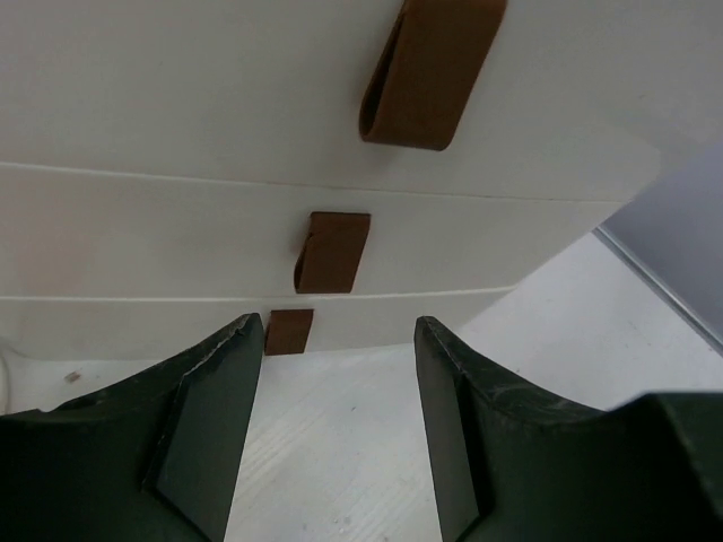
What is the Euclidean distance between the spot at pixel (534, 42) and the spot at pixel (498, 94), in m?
0.014 m
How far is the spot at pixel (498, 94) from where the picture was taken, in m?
0.108 m
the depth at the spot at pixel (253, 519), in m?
0.216 m
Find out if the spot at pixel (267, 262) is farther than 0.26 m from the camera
no
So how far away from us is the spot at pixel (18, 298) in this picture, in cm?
15.6 cm
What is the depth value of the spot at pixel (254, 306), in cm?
19.3 cm
